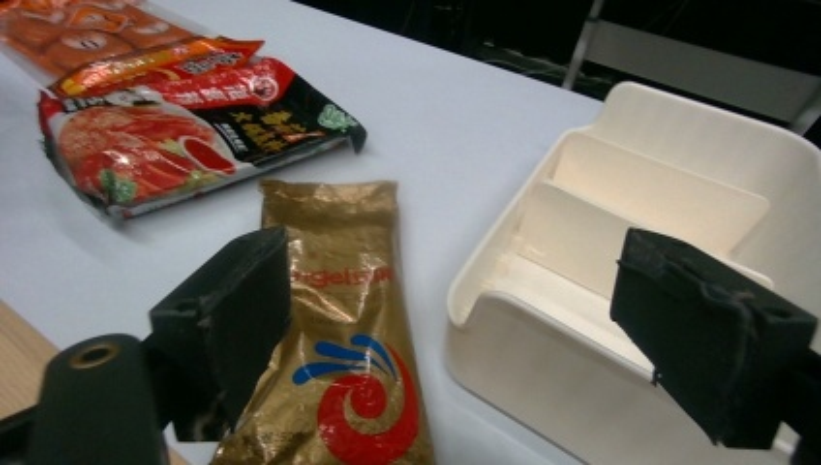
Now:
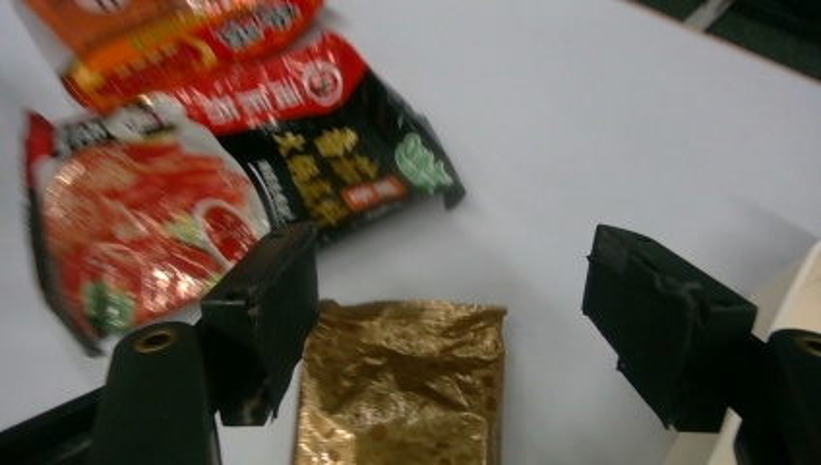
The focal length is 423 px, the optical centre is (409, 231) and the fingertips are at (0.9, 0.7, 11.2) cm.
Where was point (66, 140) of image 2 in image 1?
[75, 104]
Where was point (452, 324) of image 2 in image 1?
[361, 196]
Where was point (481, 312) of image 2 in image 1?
[381, 186]
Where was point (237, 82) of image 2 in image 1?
[199, 84]
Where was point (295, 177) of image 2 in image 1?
[247, 132]
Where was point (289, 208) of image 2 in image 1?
[245, 145]
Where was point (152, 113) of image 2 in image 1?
[137, 94]
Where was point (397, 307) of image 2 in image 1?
[325, 188]
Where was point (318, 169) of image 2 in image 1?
[264, 129]
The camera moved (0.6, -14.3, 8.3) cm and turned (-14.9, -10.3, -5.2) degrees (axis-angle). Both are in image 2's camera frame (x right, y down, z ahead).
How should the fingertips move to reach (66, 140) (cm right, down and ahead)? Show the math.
In image 1: (75, 104)
Lens distortion: small
Without the rotation = (75, 104) rotated by (14.9, 10.3, 5.2) degrees = (170, -33)
Disparity in y = -33 - 140 = -173 px
Pixels from centre = -33 - 231 = -264 px
Depth = (focal length * move down - pixels from centre * move ahead) / disparity = (423 * (-14.3) - (-264) * 8.3) / (-173) = (-6048.9 - (-2191.2)) / (-173) = -3857.7 / (-173) = 22.3 cm
Right of the camera: about -18.3 cm
Down from the camera: about -4.9 cm
Offset = (right, down, depth) - fingertips = (-18.3, -4.9, 22.3) - (0.9, 0.7, 11.2) = (-19.2, -5.6, 11.1) cm
Is that point where the fingertips would close? no
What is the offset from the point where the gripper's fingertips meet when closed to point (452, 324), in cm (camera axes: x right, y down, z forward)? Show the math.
In image 1: (361, 196)
Lens distortion: small
Without the rotation = (361, 196) rotated by (14.9, 10.3, 5.2) degrees = (446, 79)
Disparity in y = 79 - 324 = -245 px
Pixels from centre = 79 - 231 = -152 px
Depth = (focal length * move down - pixels from centre * move ahead) / disparity = (423 * (-14.3) - (-152) * 8.3) / (-245) = (-6048.9 - (-1261.6)) / (-245) = -4787.3 / (-245) = 19.5 cm
Right of the camera = (x - centre x) * depth / focal length = (452 - 409) * 19.5 / 423 = 2.0 cm
Down from the camera = (y - centre y) * depth / focal length = (324 - 231) * 19.5 / 423 = 4.3 cm
Offset = (right, down, depth) - fingertips = (2.0, 4.3, 19.5) - (0.9, 0.7, 11.2) = (1.1, 3.6, 8.3) cm
Is that point where the fingertips would close? no
